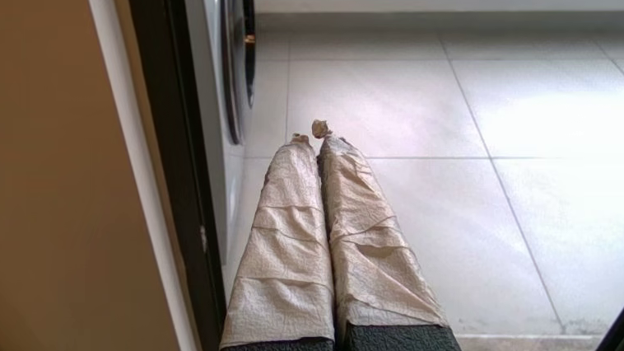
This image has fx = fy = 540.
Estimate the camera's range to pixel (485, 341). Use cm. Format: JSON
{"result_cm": 120.1}

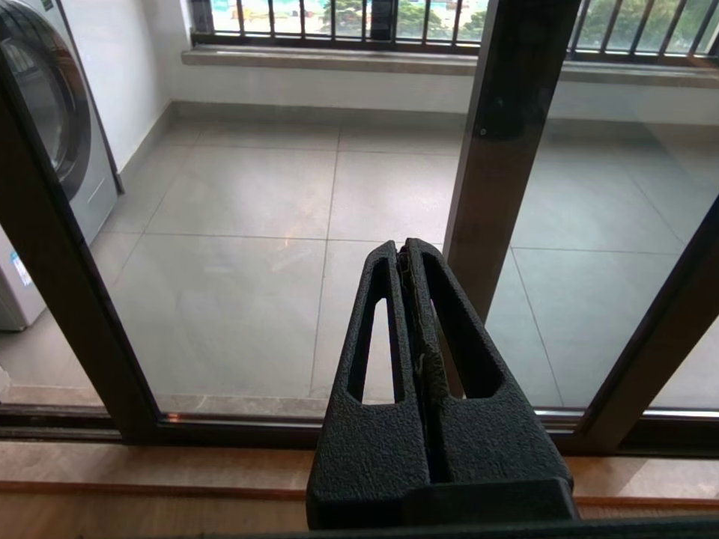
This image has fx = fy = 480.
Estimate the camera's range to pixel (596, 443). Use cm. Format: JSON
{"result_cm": 93.9}

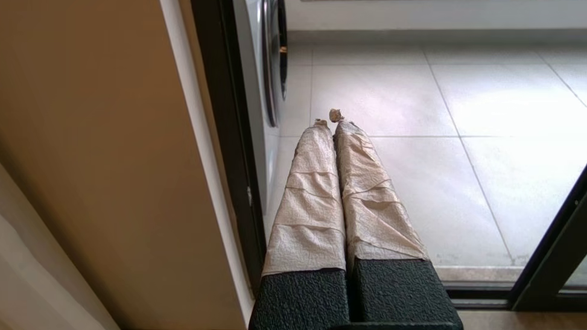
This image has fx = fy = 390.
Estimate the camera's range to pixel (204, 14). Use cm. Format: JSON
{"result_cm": 50.9}

